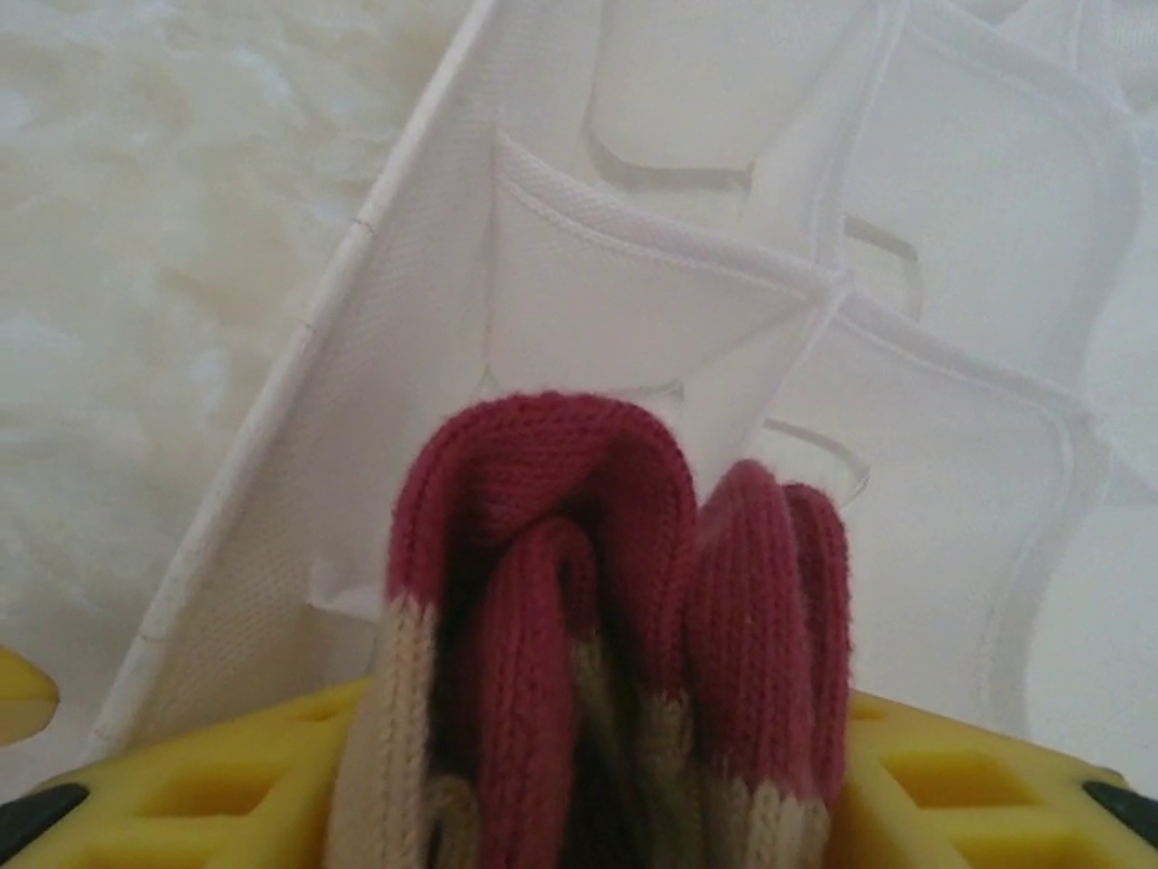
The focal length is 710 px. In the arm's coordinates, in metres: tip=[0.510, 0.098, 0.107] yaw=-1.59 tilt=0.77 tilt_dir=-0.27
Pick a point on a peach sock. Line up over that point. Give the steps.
Peach sock: pixel (561, 525)
Going straight down, the gripper lands at: (584, 711)
Gap right in the image ≈ -0.007 m
Gap up in the image ≈ 0.021 m
Image right, in the arm's axes = (cos(yaw), sin(yaw)) = (cos(-1.59), sin(-1.59)) = (-0.019, -1.000)
Image up, in the arm's axes = (-sin(yaw), cos(yaw)) = (1.000, -0.019)
Move = gap right × image right + gap up × image up = -0.007 × (-0.019, -1.000) + 0.021 × (1.000, -0.019) = (0.021, 0.007) m
Goal = tip + move = (0.510, 0.098) + (0.021, 0.007) = (0.531, 0.105) m
Distance to move = √(0.021² + 0.007²) = 0.022 m
Lined up already (within 0.02 m)? 0.022 ≥ 0.02, so no
